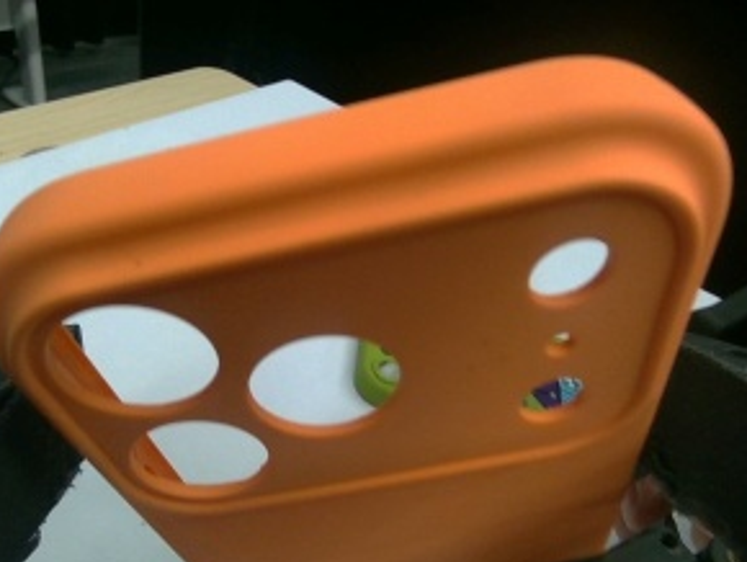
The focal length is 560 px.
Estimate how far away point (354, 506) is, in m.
0.080
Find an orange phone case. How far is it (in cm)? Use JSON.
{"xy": [410, 323], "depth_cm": 5.6}
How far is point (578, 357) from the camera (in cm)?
6.2
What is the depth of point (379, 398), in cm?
27.1
